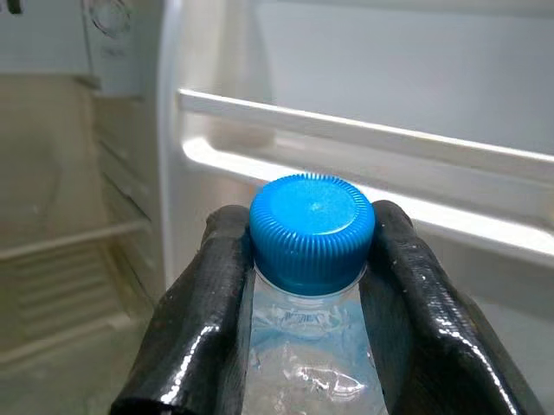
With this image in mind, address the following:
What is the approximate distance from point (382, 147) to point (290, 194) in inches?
5.27

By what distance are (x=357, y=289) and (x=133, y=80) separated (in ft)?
1.37

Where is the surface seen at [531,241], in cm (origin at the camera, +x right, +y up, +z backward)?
(13.1, -1.9, -17.8)

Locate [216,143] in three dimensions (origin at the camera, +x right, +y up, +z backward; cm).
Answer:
(-4.6, 4.7, -26.5)

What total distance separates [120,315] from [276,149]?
0.46 metres

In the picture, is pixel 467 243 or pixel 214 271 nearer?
pixel 214 271

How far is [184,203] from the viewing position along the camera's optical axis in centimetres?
28.9

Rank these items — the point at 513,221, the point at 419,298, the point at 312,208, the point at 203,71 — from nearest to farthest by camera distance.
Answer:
the point at 419,298, the point at 312,208, the point at 513,221, the point at 203,71

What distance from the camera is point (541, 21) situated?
19.1 centimetres

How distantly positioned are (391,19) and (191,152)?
0.550 feet

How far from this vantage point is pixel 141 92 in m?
0.42

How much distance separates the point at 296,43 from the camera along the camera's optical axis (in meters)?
0.27

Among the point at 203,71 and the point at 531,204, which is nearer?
the point at 531,204

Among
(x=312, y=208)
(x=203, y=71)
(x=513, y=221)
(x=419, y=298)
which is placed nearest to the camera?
(x=419, y=298)

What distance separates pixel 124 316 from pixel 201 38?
47.6 cm

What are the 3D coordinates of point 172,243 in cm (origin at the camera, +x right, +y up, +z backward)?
(-9.1, -3.4, -30.0)

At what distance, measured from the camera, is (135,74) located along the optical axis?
1.361ft

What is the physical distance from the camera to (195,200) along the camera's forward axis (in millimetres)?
295

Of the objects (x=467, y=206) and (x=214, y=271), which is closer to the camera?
(x=214, y=271)

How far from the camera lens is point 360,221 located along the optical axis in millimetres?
80

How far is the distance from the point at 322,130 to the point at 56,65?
0.32 meters

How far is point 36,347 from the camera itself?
0.49 metres

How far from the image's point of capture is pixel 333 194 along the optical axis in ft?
0.29
